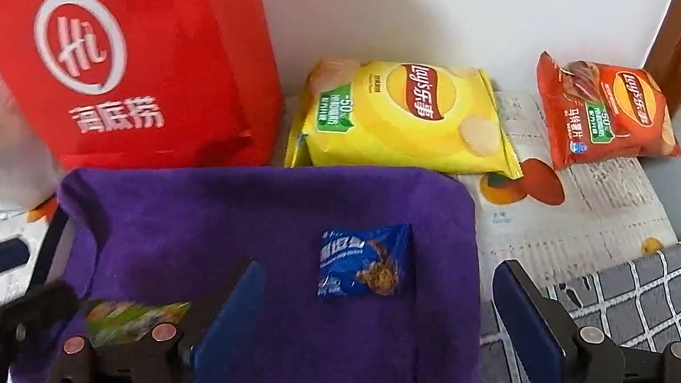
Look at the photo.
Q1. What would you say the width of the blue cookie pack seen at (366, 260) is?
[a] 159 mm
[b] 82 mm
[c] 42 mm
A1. [c]

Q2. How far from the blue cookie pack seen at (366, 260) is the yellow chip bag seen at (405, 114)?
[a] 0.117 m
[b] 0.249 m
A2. [a]

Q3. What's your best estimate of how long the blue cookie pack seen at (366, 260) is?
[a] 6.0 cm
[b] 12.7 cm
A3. [a]

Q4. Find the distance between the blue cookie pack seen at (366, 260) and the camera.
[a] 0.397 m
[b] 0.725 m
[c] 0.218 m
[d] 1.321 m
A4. [c]

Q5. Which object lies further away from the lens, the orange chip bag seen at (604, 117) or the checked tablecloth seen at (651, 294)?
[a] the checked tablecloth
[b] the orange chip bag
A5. [b]

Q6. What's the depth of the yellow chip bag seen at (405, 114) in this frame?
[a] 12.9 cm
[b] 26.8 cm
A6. [b]

